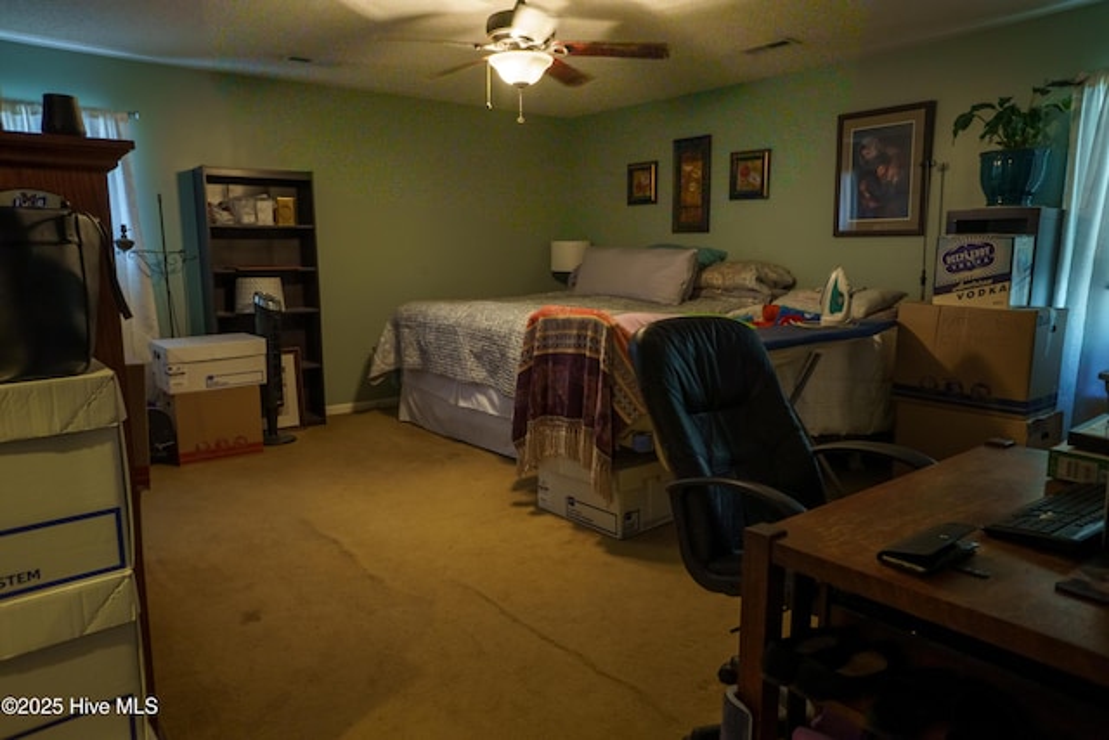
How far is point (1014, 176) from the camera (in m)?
3.395
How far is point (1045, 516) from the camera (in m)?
1.101
